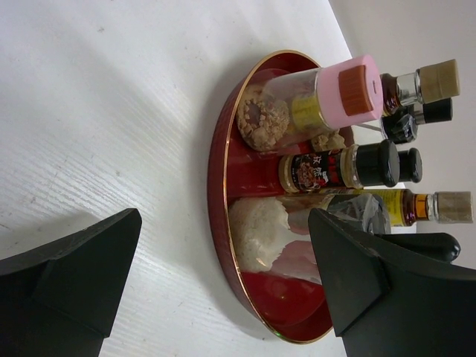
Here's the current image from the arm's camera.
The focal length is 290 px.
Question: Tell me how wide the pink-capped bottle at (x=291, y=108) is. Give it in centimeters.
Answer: 5.0 centimeters.

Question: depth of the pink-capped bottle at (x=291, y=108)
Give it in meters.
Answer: 0.222 meters.

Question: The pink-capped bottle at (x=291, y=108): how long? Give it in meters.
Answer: 0.115 meters.

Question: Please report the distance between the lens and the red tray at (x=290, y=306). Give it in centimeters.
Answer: 30.0 centimeters.

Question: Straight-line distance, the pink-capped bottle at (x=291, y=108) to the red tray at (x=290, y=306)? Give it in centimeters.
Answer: 20.2 centimeters.

